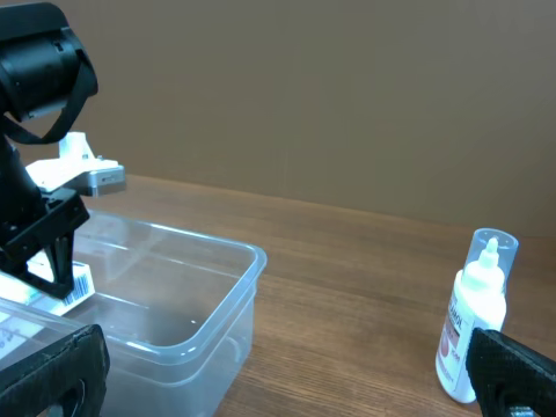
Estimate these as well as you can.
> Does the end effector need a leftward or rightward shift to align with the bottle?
right
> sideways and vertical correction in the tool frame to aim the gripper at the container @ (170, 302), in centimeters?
12.8 centimeters to the left, 17.0 centimeters down
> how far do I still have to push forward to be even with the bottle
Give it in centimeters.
14.1 centimeters
